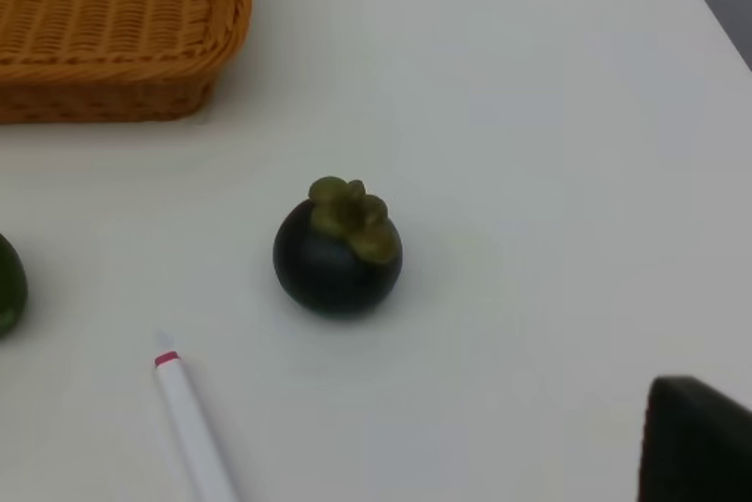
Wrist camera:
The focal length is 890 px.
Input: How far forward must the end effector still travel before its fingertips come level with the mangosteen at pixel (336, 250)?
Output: About 26.5 centimetres.
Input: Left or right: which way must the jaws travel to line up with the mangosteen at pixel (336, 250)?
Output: Hmm, right.
